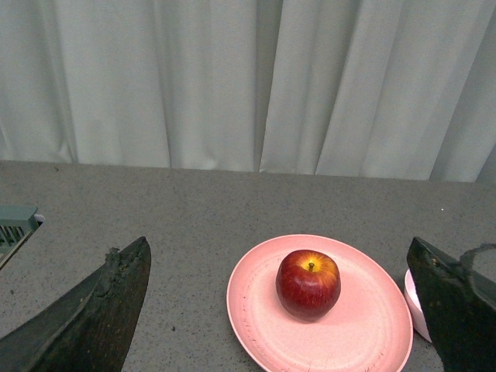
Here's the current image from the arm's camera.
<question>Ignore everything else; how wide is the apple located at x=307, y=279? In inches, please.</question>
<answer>Maybe 3.0 in.</answer>
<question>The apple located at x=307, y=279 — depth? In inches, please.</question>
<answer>About 13.9 in from the camera.</answer>
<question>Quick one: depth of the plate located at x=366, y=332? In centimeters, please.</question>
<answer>37.9 cm, roughly.</answer>
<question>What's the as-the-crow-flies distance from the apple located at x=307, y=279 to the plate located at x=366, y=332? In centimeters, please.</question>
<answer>About 11.1 cm.</answer>
